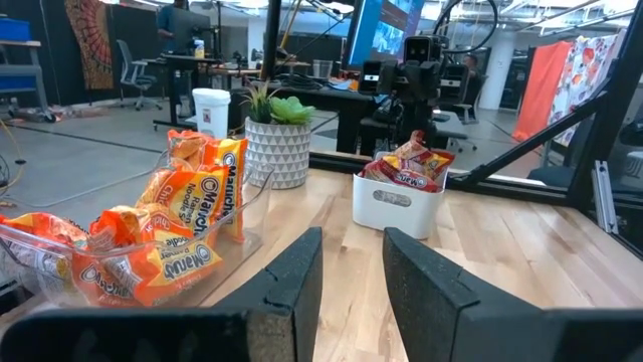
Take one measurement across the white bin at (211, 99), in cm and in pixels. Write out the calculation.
Actual span ≈ 40.6 cm
Edge pixels: (196, 113), (227, 113)
Span in pixels = 227 - 196 = 31 px
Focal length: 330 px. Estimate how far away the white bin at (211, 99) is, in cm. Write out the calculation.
Distance from the camera = focal length × actual span / span in pixels = 330 × 40.6 / 31 = 432.2 cm
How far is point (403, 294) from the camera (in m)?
0.086
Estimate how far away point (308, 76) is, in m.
1.304
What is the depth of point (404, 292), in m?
0.085
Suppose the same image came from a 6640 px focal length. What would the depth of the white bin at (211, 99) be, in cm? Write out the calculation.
Distance from the camera = focal length × actual span / span in pixels = 6640 × 40.6 / 31 = 8696.3 cm
